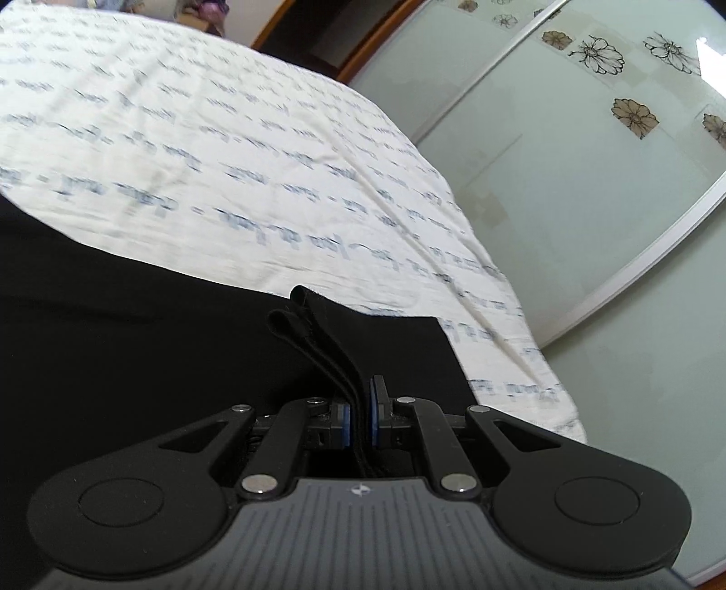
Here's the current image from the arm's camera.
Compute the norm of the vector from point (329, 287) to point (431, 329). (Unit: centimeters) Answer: 9.8 centimeters
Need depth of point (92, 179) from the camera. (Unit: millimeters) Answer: 166 millimeters
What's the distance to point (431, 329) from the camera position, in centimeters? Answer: 29.3 centimeters
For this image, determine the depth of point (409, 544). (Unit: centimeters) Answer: 4.3 centimeters
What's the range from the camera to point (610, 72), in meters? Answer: 0.535 meters
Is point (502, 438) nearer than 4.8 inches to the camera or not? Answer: Yes
